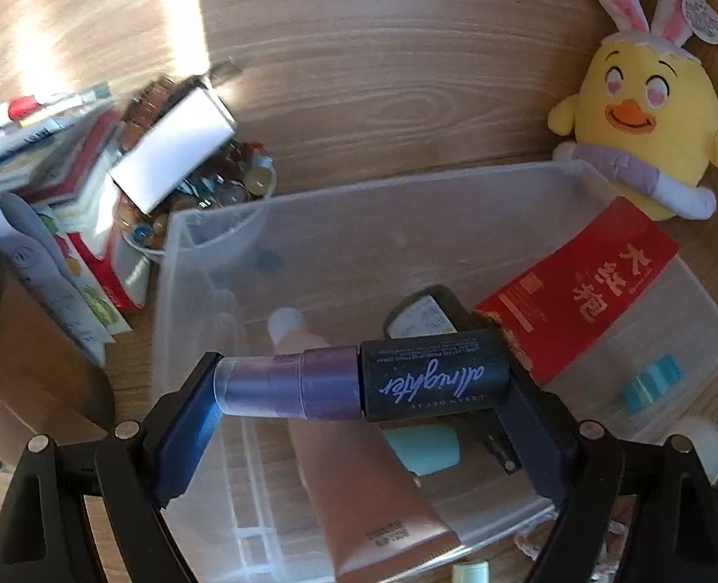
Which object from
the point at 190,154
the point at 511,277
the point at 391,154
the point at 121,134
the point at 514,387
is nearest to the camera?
the point at 514,387

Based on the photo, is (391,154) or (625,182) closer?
(625,182)

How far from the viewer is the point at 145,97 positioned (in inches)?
5.71

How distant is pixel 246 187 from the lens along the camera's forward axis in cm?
20.0

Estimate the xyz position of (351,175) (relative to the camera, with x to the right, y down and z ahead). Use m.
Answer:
(-0.007, -0.100, 0.294)

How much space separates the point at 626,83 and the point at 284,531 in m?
0.382

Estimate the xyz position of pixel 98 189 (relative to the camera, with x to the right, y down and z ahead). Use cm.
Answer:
(-14.3, -5.3, 15.0)

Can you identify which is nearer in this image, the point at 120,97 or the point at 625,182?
the point at 120,97

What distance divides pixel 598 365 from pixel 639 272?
0.212ft

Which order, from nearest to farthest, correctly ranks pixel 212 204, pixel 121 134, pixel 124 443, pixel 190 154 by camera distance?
pixel 124 443, pixel 121 134, pixel 190 154, pixel 212 204

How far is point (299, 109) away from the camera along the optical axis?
0.780ft

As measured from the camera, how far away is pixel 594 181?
0.188m

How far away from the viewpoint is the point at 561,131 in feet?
0.949

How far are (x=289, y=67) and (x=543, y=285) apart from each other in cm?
21.8

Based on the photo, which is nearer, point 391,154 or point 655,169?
point 655,169

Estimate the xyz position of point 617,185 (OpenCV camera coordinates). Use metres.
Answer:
(0.210, -0.081, 0.222)

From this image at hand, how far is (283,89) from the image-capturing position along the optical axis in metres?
0.222

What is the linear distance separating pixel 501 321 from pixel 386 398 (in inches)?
3.84

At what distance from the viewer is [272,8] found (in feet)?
0.570

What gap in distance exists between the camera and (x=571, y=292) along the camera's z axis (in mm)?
163

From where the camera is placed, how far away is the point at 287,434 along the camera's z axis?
165mm

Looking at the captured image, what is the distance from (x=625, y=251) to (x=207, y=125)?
9.48 inches

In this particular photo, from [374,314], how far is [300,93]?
16.8cm
